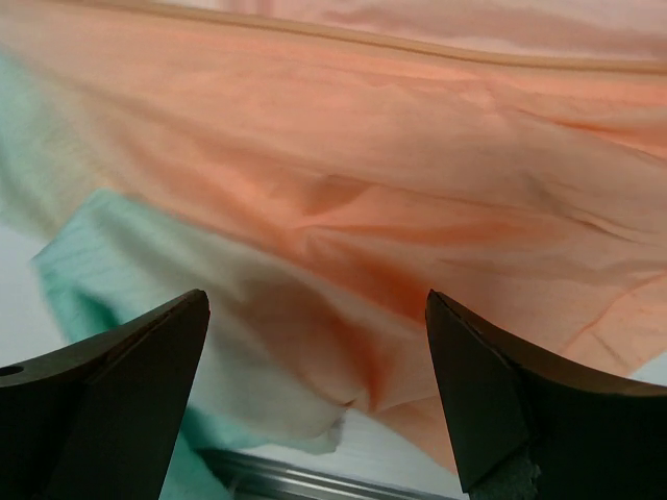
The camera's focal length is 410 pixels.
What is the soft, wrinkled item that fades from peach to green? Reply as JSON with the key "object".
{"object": "fabric"}
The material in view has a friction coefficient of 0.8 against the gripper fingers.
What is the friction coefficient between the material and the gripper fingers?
It is 0.8
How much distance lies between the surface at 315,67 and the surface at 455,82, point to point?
I get 5.3cm.
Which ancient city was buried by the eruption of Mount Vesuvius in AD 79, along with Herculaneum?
Pompeii
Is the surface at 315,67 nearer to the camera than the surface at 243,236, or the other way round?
Pretty sure it's the surface at 315,67.
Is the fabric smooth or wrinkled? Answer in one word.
Wrinkled
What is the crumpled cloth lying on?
The cloth is lying on a pale, whitish surface.
